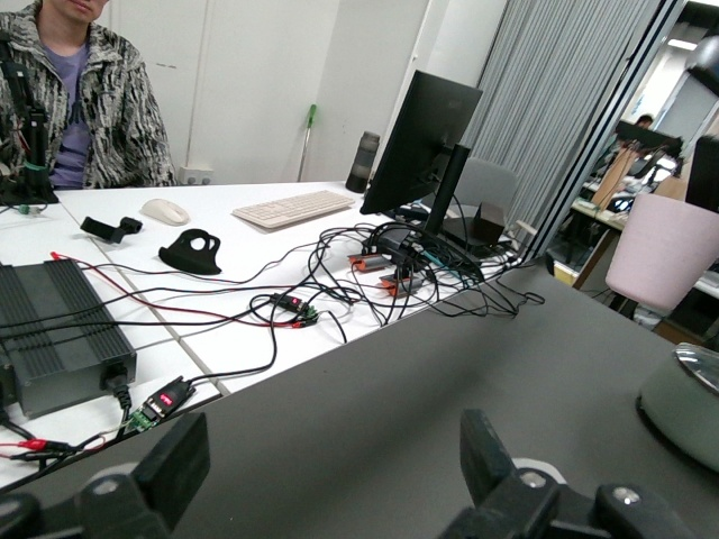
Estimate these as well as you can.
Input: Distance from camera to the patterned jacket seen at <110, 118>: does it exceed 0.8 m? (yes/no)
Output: Yes.
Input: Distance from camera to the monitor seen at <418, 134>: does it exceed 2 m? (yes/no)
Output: No.
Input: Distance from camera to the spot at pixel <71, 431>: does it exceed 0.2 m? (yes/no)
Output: Yes.
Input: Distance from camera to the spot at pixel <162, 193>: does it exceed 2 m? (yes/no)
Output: No.
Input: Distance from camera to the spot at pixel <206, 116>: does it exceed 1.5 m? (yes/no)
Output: Yes.
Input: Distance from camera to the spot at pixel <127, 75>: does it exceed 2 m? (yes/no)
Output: No.
